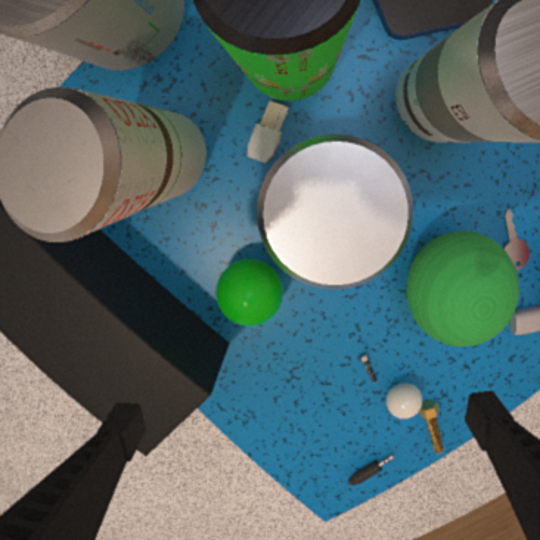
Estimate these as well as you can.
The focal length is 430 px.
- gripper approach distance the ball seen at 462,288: 84 mm
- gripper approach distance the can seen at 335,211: 112 mm
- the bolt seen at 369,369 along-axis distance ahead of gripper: 144 mm
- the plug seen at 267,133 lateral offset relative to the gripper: left by 19 mm
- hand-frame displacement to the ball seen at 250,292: left by 28 mm, up by 6 mm and forward by 110 mm
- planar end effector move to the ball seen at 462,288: right by 80 mm and up by 17 mm
